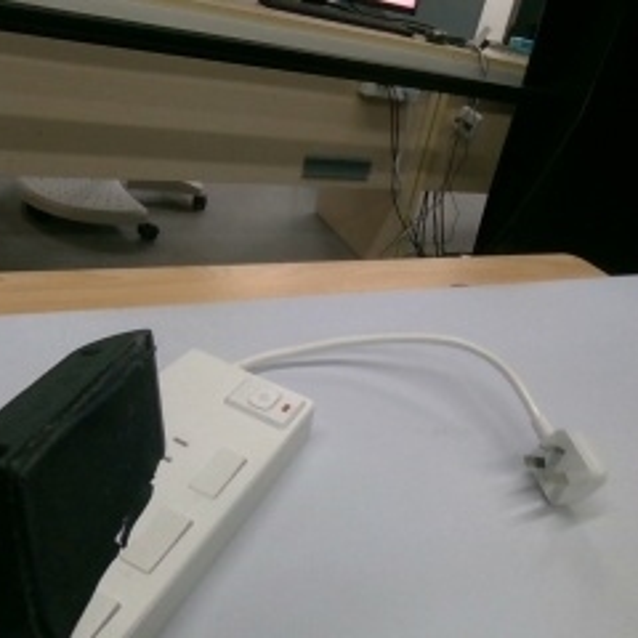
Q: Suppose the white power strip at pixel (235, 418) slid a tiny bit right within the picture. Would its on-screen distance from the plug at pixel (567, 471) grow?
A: no
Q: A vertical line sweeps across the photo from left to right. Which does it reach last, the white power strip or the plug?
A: the plug
